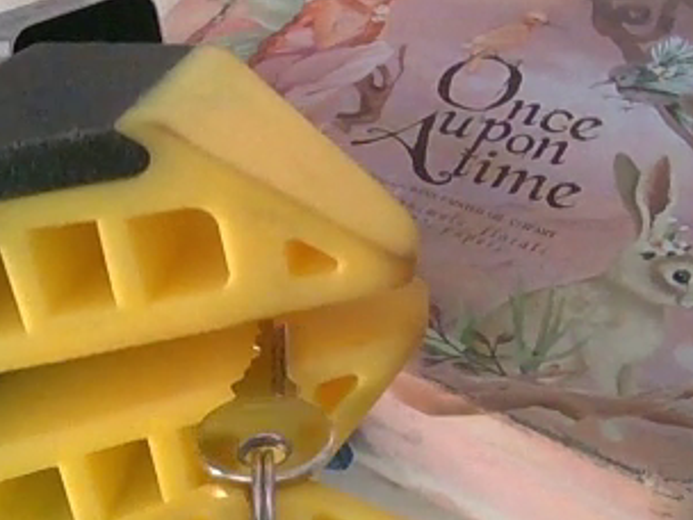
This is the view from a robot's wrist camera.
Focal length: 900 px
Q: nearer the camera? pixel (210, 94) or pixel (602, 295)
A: Pixel (210, 94) is the nearer one.
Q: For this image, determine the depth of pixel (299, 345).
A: Around 108 millimeters.
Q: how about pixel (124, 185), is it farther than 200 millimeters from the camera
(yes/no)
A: No
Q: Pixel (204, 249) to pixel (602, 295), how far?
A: 166 millimeters or so.
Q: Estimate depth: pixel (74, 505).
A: Looks like 106 millimeters.
